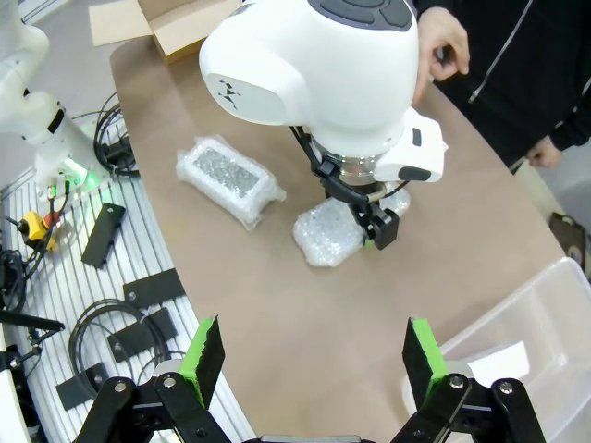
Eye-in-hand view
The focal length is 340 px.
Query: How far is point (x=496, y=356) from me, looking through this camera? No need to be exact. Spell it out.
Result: Thirty-five centimetres
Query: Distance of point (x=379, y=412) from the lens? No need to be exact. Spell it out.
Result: Forty centimetres
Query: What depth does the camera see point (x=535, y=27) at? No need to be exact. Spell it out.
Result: Forty-two centimetres
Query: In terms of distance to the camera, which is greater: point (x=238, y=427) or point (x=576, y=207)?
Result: Point (x=576, y=207)
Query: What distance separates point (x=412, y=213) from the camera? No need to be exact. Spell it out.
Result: Fifty centimetres
